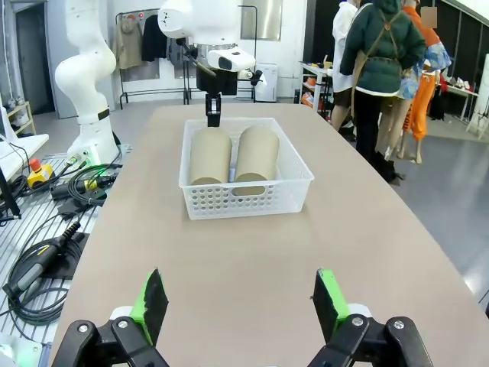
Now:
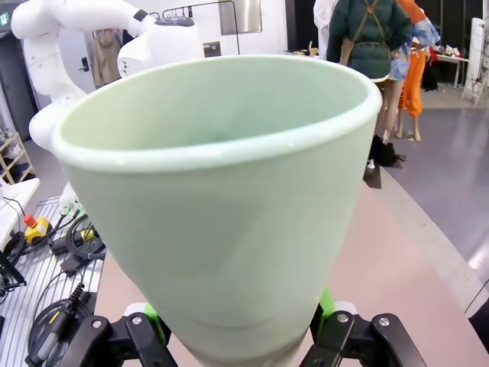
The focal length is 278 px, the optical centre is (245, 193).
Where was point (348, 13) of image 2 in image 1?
[366, 27]
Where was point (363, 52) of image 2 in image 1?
[375, 66]
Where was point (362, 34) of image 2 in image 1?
[377, 48]
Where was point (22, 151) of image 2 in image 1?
[29, 120]
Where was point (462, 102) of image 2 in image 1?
[467, 134]
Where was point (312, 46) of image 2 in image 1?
[327, 60]
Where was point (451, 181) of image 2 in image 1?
[447, 204]
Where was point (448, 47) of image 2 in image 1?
[459, 79]
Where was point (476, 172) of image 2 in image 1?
[472, 199]
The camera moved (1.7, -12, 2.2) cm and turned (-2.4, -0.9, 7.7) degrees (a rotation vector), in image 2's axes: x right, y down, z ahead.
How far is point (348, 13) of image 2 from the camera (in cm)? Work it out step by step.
Match in image 1: (366, 27)
Lens distortion: too large to triangulate
Depth by eye ≈ 136.0 cm
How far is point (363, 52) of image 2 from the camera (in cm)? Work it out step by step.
Match in image 1: (375, 66)
Lens distortion: too large to triangulate
Depth by eye ≈ 148.0 cm
